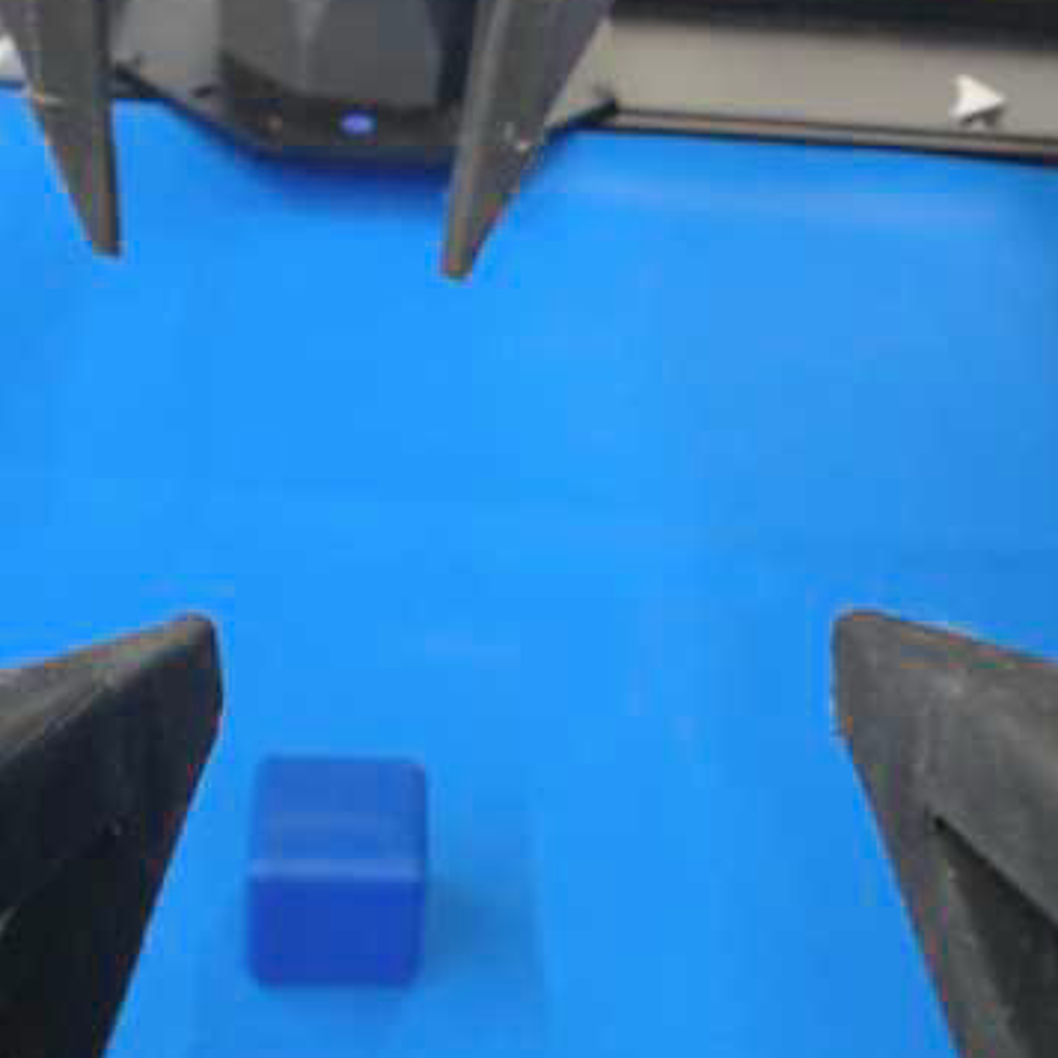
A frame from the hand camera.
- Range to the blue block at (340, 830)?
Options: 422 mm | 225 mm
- 422 mm
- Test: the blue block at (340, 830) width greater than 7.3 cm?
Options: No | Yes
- No
